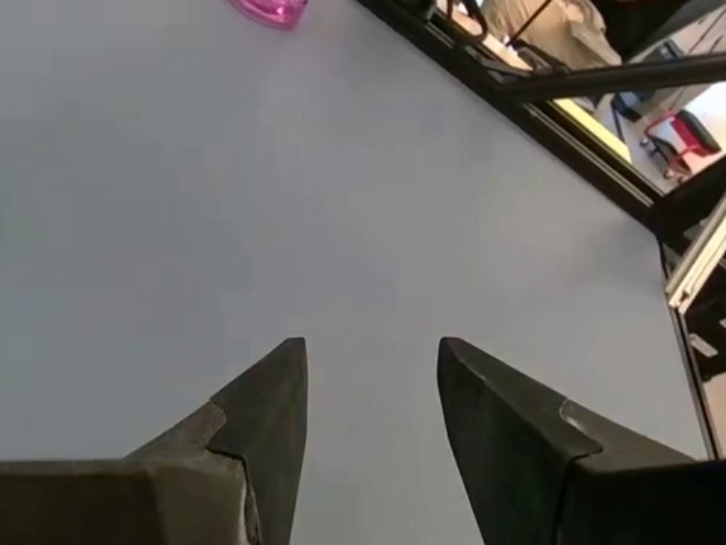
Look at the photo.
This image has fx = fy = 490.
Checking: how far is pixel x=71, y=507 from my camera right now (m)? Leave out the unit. 0.03
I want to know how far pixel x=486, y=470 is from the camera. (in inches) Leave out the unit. 3
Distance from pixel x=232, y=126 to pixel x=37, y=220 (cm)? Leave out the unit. 12
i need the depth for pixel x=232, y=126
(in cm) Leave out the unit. 28
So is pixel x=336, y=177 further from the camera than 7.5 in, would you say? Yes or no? Yes.
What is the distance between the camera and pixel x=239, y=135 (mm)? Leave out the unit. 275
